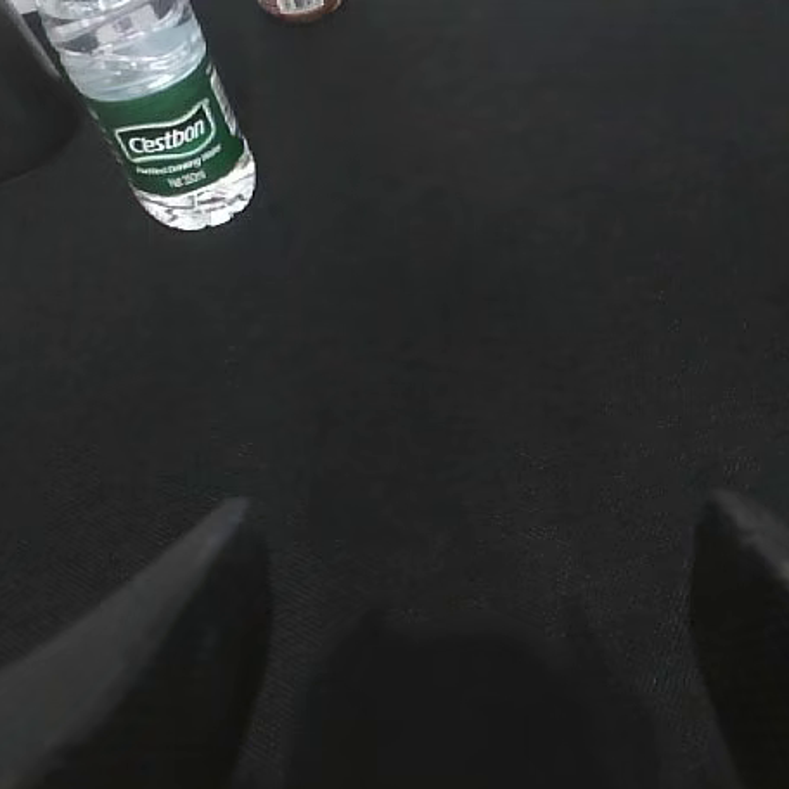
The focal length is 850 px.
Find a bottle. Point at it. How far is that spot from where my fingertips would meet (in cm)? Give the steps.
Where the fingertips would meet: pixel (483, 561), depth ≈ 12.1 cm
Bottle: pixel (135, 59), depth ≈ 33.9 cm
Ahead = object depth − fingertip depth = 33.9 − 12.1 = 21.8 cm
Right of the fingertips ≈ -14.0 cm
Down from the fingertips ≈ -15.4 cm
Total distance = √(ahead² + right² + down²) = √(21.8² + (-14.0)² + (-15.4)²) = 30.1 cm
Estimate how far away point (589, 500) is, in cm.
31.0
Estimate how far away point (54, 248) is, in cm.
40.8
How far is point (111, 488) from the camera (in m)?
0.331
